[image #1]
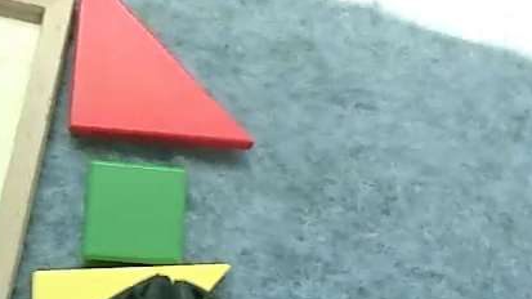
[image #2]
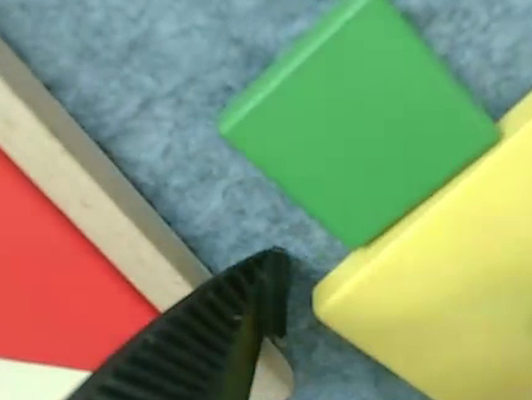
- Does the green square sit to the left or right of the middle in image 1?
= left
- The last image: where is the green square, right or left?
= right
